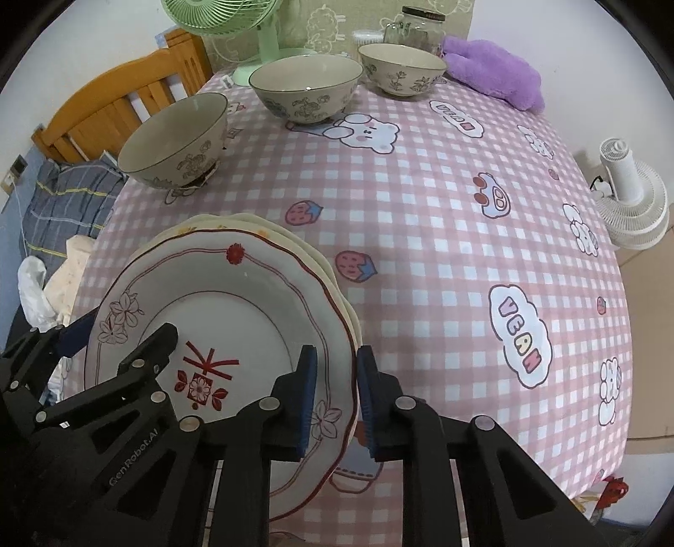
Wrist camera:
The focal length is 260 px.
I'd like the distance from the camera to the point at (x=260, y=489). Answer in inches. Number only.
1.7

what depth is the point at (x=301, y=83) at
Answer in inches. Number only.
9.7

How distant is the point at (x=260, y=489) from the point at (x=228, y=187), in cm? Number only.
25.4

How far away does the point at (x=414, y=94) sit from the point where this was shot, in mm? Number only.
269

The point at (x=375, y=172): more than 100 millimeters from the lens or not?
yes

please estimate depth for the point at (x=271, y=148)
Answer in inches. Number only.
9.8

